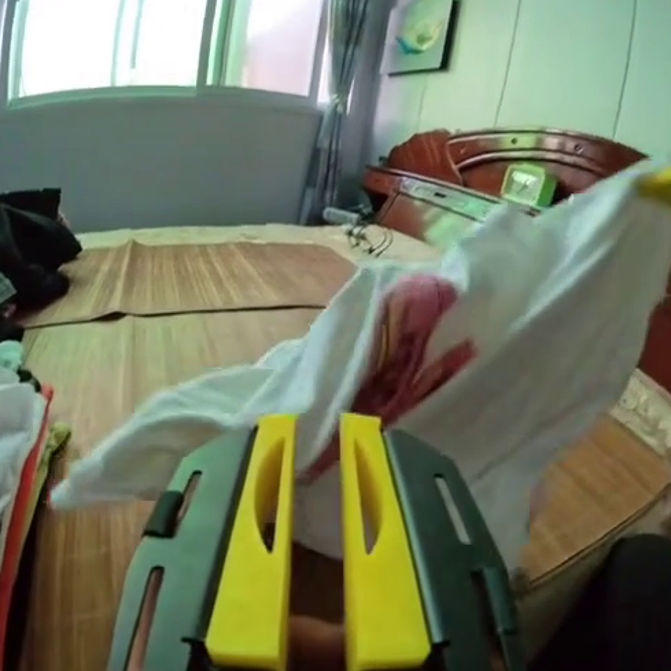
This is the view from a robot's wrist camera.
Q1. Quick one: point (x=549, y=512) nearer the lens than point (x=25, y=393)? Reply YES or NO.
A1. NO.

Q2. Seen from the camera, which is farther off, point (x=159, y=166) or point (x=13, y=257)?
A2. Point (x=159, y=166).

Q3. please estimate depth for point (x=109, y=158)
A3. 191.7 cm.

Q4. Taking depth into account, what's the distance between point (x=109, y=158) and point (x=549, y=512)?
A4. 250.6 cm.

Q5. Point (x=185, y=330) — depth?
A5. 76.5 cm.

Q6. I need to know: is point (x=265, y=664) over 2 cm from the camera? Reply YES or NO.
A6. YES.

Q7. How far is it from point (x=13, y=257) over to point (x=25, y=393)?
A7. 62.8 cm.

